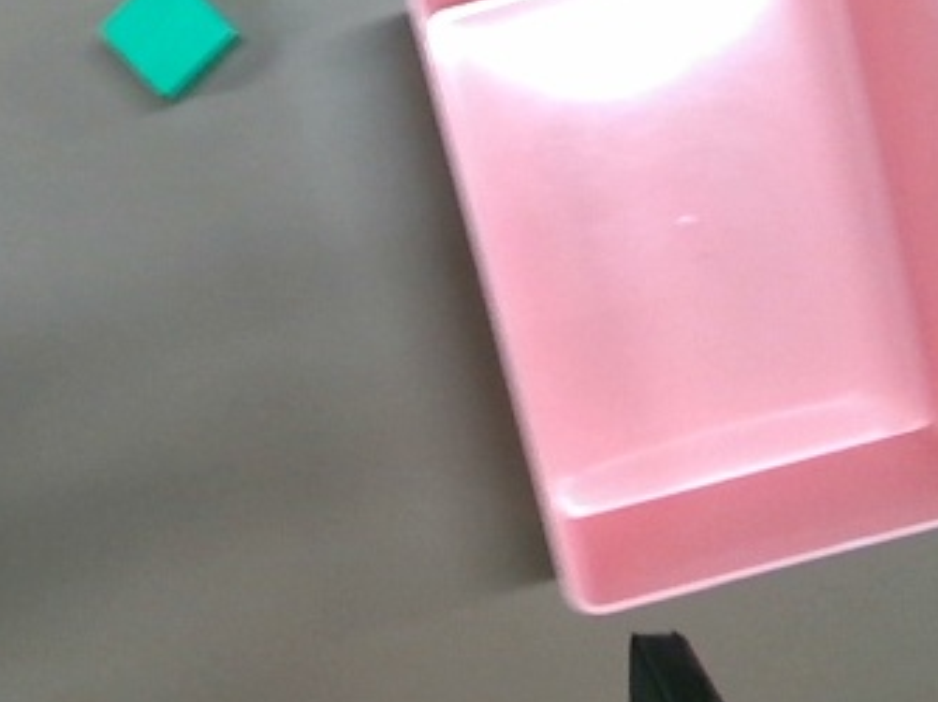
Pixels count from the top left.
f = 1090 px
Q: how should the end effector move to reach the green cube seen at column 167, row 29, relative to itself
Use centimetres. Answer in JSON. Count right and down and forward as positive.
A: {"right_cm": -9.4, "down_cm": -12.9, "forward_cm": 40.0}
